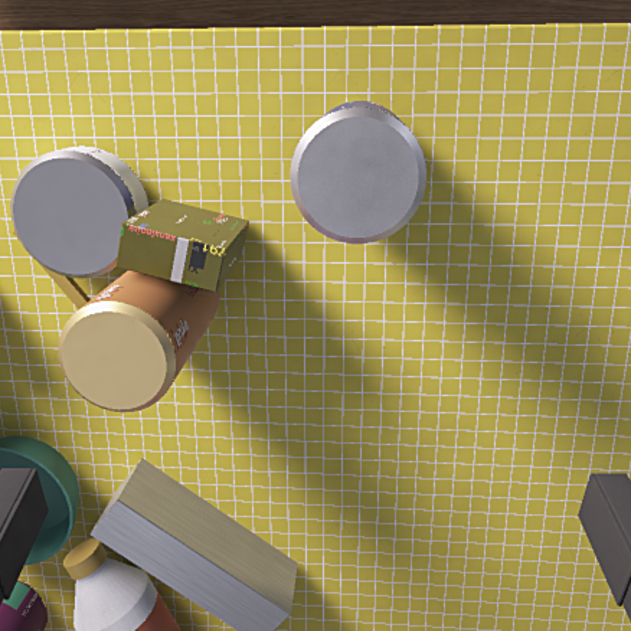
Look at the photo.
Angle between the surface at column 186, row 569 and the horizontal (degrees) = 0
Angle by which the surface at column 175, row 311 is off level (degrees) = 90
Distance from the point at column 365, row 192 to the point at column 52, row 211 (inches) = 9
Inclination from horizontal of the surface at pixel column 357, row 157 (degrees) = 0
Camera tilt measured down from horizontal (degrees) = 69
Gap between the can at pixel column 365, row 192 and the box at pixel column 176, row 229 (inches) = 2
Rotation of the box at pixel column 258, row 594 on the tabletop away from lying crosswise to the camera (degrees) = 37
